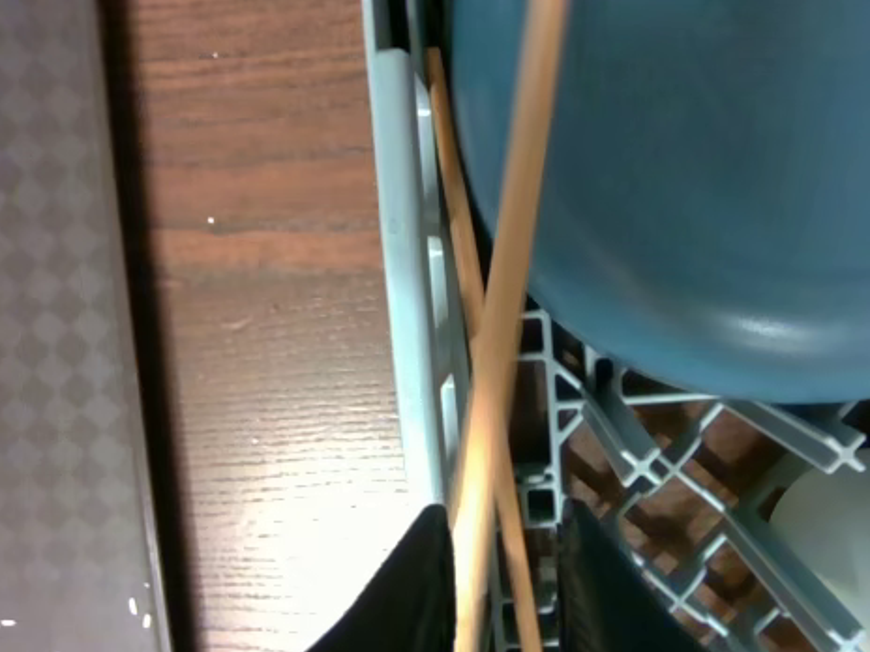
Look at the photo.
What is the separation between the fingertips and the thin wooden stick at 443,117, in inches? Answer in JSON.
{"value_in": 5}
